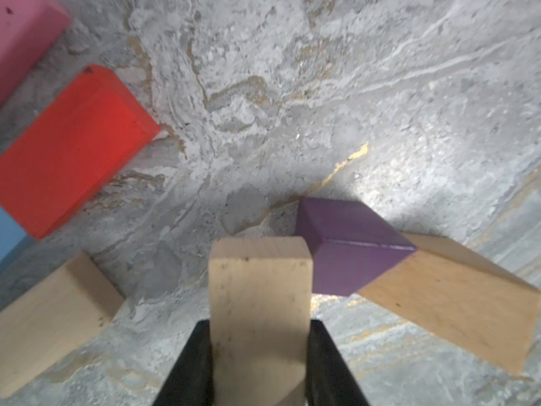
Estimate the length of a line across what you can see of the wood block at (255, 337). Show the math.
Real size: about 2.8 cm
Opposite edges: (210, 338), (307, 336)
Apparent size = sqrt((307 - 210)^2 + (338 - 336)^2) = 97 px
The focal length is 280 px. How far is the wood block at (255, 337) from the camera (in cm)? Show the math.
Distance = focal length * real size / apparent size = 280 * 2.8 / 97 = 8.1 cm
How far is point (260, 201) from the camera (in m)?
0.120
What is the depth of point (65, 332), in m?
0.114
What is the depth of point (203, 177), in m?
0.118
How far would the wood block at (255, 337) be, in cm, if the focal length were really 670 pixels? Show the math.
Distance = focal length * real size / apparent size = 670 * 2.8 / 97 = 19.3 cm
